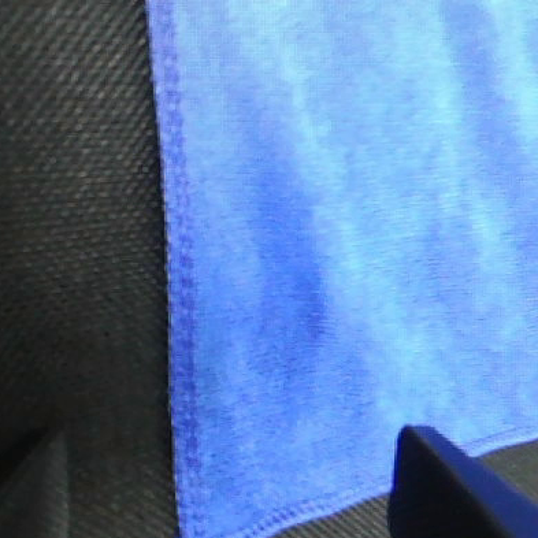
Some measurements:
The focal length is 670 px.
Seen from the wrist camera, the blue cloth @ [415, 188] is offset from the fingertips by 4.5 cm to the right.
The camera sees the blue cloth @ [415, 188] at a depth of 16.1 cm.
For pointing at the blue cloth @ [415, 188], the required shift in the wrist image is up.
